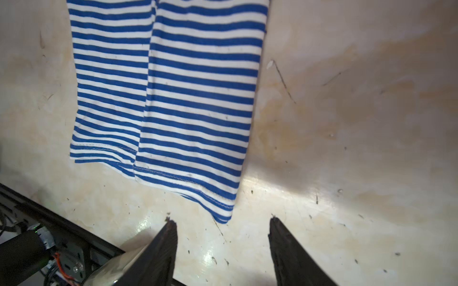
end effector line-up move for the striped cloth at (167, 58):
left 5.0 centimeters, then up 8.4 centimeters
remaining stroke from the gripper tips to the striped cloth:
8.9 centimeters
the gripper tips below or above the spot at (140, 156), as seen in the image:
below
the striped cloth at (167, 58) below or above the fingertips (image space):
above
